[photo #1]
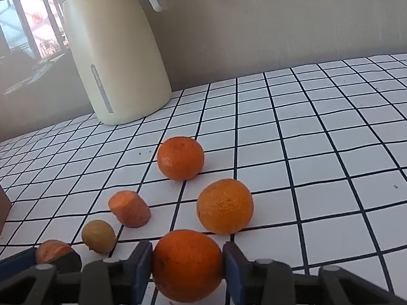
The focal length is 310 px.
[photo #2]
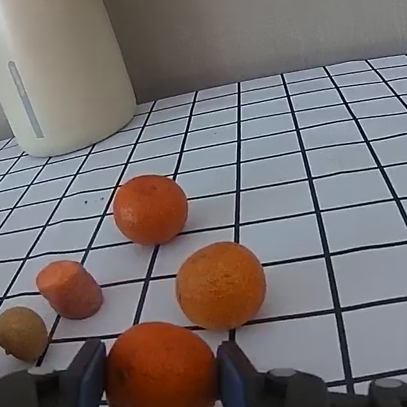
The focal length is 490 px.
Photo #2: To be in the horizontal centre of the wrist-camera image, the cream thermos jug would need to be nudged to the right.
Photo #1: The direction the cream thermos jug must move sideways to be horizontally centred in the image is right.
